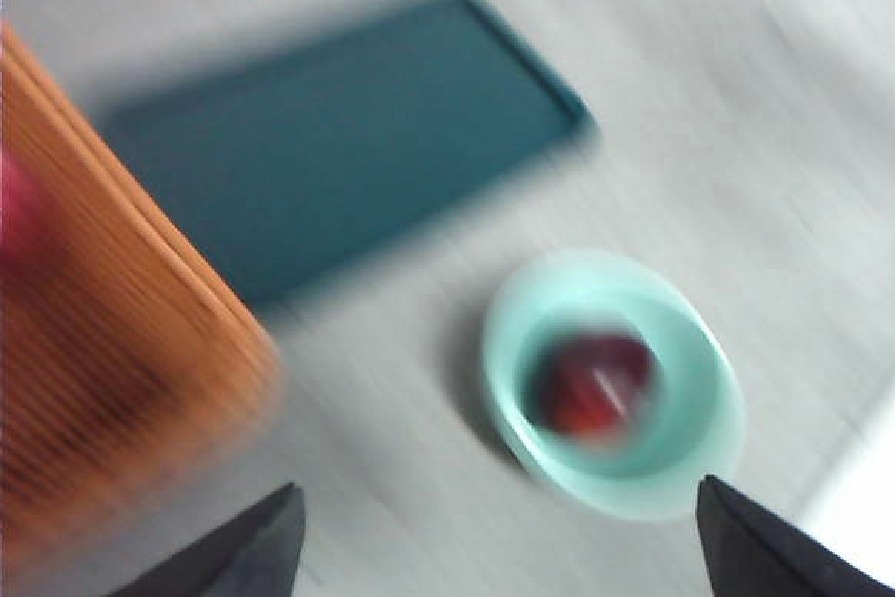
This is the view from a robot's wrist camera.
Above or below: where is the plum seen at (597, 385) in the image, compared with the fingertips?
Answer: The plum seen at (597, 385) appears above the fingertips in the image.
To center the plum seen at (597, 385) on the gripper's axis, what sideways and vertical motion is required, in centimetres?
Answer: To line the gripper up with the plum seen at (597, 385) in its own frame, it should move 4.2 cm right and 6.4 cm down.
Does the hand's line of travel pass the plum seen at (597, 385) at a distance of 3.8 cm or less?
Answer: Nope.
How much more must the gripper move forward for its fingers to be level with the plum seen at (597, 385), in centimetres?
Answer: 18.5 cm more.
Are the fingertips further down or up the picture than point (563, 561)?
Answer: In the picture, the fingertips appear further up.
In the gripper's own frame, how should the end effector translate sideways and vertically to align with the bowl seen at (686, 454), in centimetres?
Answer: Move the gripper 8.7 cm right and 10.3 cm down.
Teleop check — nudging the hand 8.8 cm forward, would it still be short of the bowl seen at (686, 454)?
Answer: Yep.
